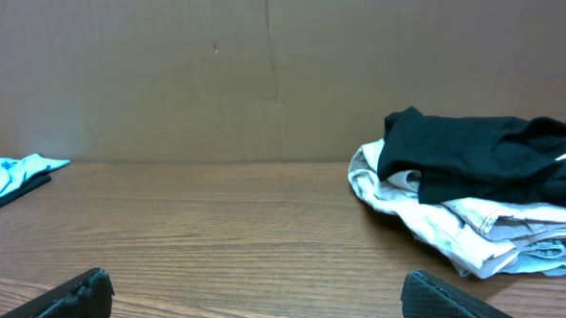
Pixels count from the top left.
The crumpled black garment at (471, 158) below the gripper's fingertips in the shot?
no
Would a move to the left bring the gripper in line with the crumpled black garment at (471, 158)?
no
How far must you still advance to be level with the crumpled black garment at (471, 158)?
about 24.7 cm
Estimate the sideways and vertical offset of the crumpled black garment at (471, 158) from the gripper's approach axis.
23.6 cm right, then 5.7 cm down
